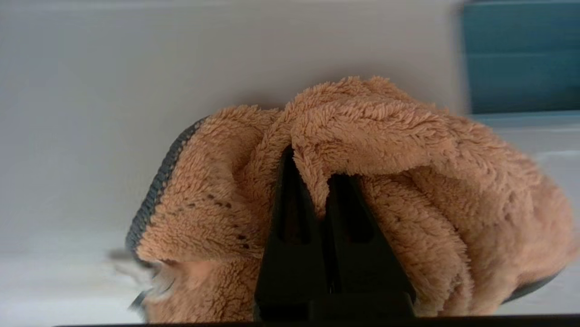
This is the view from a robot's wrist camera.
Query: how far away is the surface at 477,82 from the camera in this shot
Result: Depth: 13.0 cm.
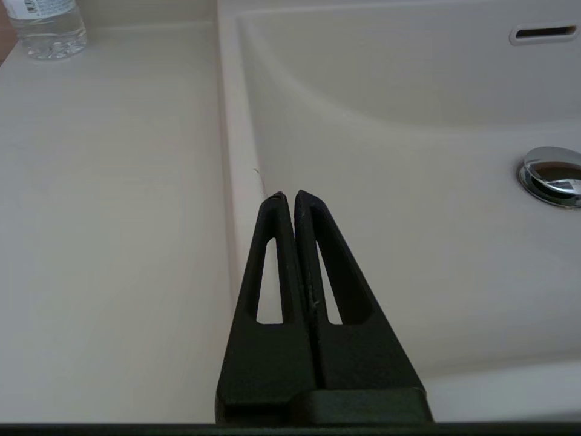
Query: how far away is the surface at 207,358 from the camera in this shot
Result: Depth: 19.4 cm.
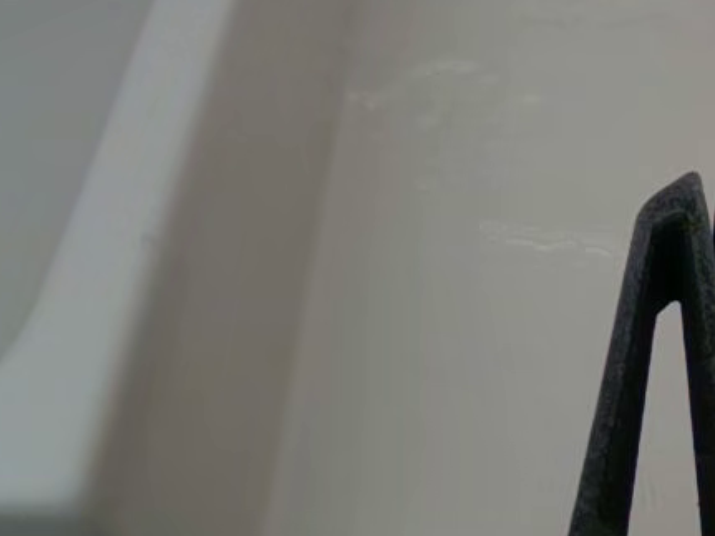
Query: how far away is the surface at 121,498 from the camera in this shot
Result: Depth: 15.7 cm.
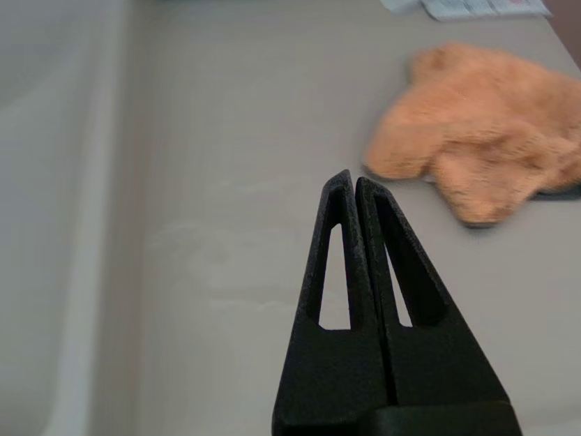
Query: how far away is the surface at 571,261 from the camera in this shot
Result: Depth: 28.4 cm.
